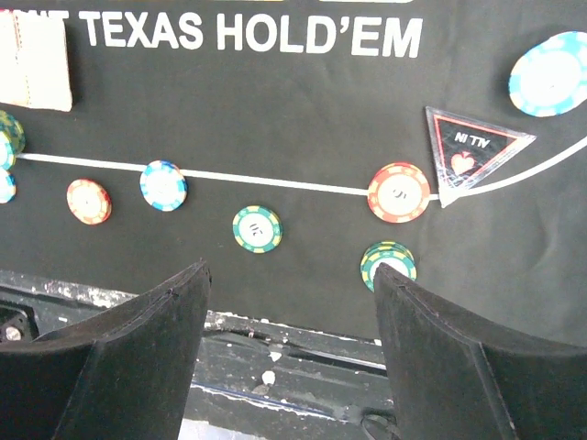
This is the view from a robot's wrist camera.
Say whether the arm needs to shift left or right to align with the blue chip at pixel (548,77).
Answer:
Right.
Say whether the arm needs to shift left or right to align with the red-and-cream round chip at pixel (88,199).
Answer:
Left.
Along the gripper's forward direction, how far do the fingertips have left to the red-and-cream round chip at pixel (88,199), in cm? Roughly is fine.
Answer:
Roughly 14 cm.
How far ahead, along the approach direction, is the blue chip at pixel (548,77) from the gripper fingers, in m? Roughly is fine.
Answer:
Roughly 0.11 m.
